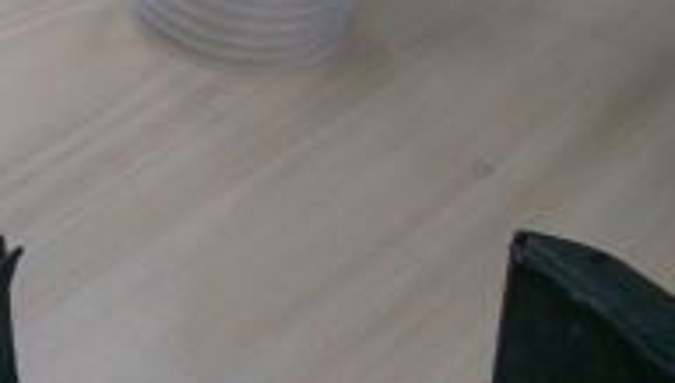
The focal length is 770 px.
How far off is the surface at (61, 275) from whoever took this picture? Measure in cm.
16cm.
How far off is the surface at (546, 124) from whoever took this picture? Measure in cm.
25cm.
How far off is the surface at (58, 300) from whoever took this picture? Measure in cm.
16cm.
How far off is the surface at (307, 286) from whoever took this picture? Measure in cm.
18cm.
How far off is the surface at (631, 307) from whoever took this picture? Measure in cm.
9cm.
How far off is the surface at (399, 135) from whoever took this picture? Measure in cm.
23cm.
